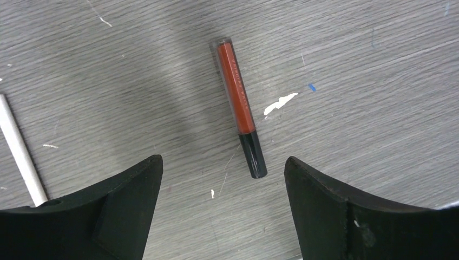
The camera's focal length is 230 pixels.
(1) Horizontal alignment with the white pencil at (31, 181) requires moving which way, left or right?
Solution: That's left.
